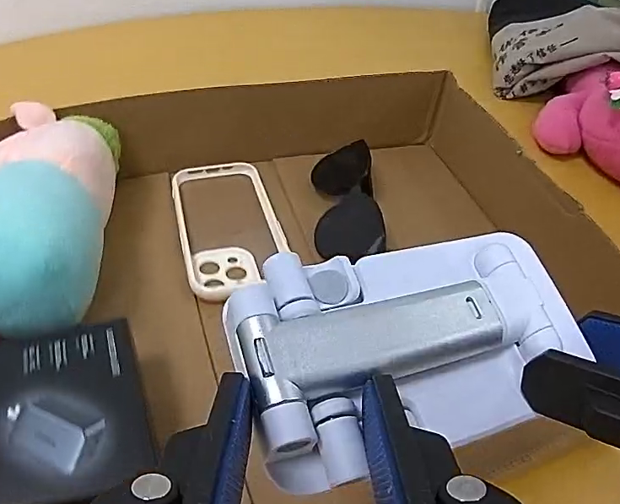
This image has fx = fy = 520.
Input: What's nearer the camera in this picture, the pale blue folding phone stand @ (397, 338) or the cardboard box @ (490, 127)?
Output: pale blue folding phone stand
Input: How much further away from here is the point at (539, 149) than the point at (604, 323)? Give it in cm.
Output: 40.9
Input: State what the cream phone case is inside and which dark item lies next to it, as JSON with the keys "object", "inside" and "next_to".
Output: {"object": "cream phone case", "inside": "cardboard box", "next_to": "sunglasses"}
Input: the depth at the black carton @ (60, 414)? Give it in cm.
Output: 22.1
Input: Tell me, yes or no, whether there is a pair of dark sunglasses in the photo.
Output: Yes, there is a pair of dark sunglasses.
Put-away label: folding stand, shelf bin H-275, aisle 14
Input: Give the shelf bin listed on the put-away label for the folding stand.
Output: The folding stand goes in shelf bin H-275.
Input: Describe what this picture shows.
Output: A gripper reaches over an open cardboard box on a yellow surface, holding a white and silver folding stand, with a phone case, sunglasses, a plush toy and a black box nearby.
Input: Which is closer: the folded grey garment @ (574, 46), the point @ (35, 228)?
Output: point @ (35, 228)
